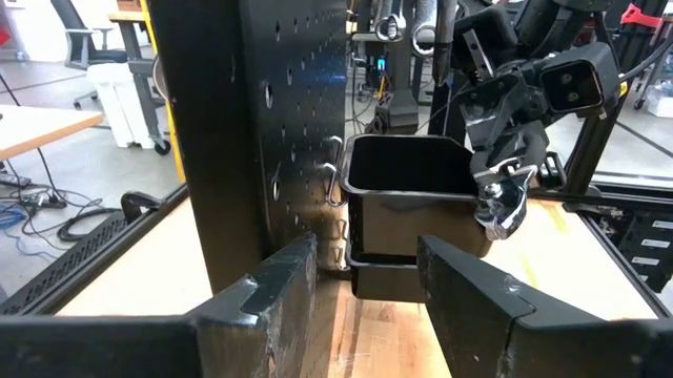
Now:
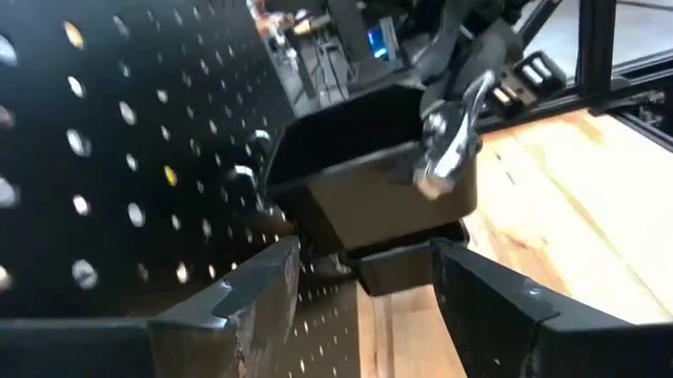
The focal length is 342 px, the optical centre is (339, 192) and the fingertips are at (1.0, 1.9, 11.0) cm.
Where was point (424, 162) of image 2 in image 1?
[488, 216]
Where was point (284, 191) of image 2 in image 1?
[358, 195]
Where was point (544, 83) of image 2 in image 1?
[549, 177]
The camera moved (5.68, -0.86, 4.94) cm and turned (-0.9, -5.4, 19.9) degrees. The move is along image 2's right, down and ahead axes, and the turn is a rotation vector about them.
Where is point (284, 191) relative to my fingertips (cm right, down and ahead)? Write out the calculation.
Match in image 1: (358, 195)
Lens distortion: small
Corrected for the turn = (358, 195) rotated by (0.9, 5.4, -19.9) degrees = (389, 177)
Disparity in x = 389 − 284 = 105 px
Pixels from centre = 389 − 339 = 50 px
Depth = (focal length × move right − pixels from centre × move ahead) / disparity = (342 × 5.68 − 50 × 4.94) / 105 = (1942.56 − 247) / 105 = 1695.56 / 105 = 16.1 cm
Right of the camera = (x − centre x) × depth / focal length = (284 − 339) × 16.1 / 342 = -2.6 cm
Down from the camera = (y − centre y) × depth / focal length = (191 − 192) × 16.1 / 342 = 0.0 cm
Offset = (right, down, depth) − fingertips = (-2.6, 0.0, 16.1) − (1.0, 1.9, 11.0) = (-3.6, -1.9, 5.1) cm
Between the fingers? no
